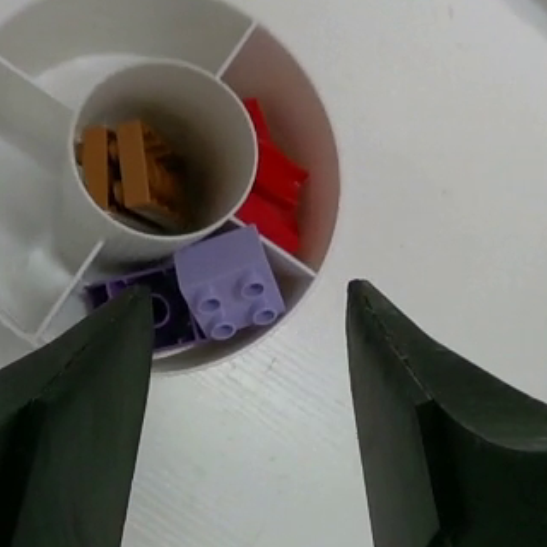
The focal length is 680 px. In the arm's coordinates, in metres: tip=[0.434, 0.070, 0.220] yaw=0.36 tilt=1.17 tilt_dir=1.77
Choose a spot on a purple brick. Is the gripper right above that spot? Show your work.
Purple brick: at (229, 291)
Going straight down, the gripper lands at: (128, 352)
Error right in the image: about 0.020 m
Error up in the image: about 0.015 m
Image right, in the arm's axes = (cos(yaw), sin(yaw)) = (cos(0.36), sin(0.36)) = (0.936, 0.352)
Image up, in the arm's axes = (-sin(yaw), cos(yaw)) = (-0.352, 0.936)
Move = error right * image right + error up * image up = 0.020 * (0.936, 0.352) + 0.015 * (-0.352, 0.936) = (0.013, 0.021) m
Goal = tip + move = (0.434, 0.070) + (0.013, 0.021) = (0.447, 0.091) m
Distance to move = sqrt(0.013^2 + 0.021^2) = 0.025 m
Lined up (within 0.02 m)? 0.025 >= 0.02, so no
